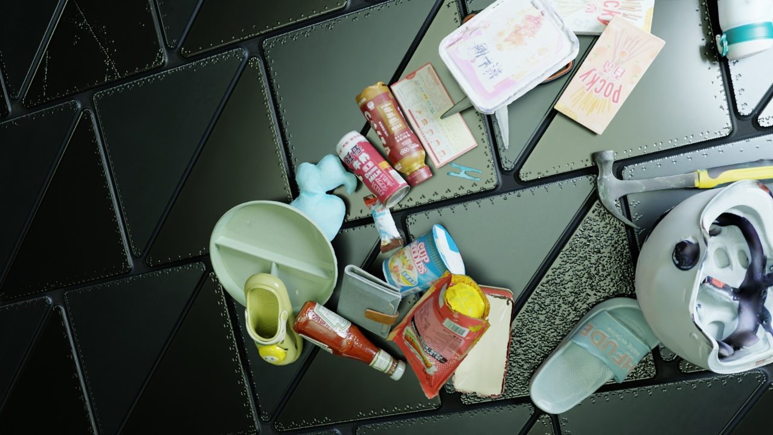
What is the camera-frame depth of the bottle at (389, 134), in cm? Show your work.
Opposite edges: (368, 86), (422, 182)
True size parallel to the image plane ~ 18.0 cm
Size in pixels = sqrt((422 - 368)**2 + (182 - 86)**2) = 110 px
Focal length ~ 550 px
Depth = focal length * true size / size in pixels = 550 * 18.0 / 110 = 90.0 cm
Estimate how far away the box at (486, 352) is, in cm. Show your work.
Opposite edges: (493, 286), (476, 394)
True size parallel to the image plane ~ 17.8 cm
Size in pixels = sqrt((493 - 476)**2 + (394 - 286)**2) = 109 px
Depth = focal length * true size / size in pixels = 550 * 17.8 / 109 = 89.8 cm
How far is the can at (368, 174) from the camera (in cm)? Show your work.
Opposite edges: (342, 137), (401, 200)
True size parallel to the image plane ~ 14.2 cm
Size in pixels = sqrt((401 - 342)**2 + (200 - 137)**2) = 86 px
Depth = focal length * true size / size in pixels = 550 * 14.2 / 86 = 90.8 cm
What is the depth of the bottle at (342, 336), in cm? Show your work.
Opposite edges: (298, 313), (404, 372)
True size parallel to the image plane ~ 20.7 cm
Size in pixels = sqrt((404 - 298)**2 + (372 - 313)**2) = 121 px
Depth = focal length * true size / size in pixels = 550 * 20.7 / 121 = 94.1 cm
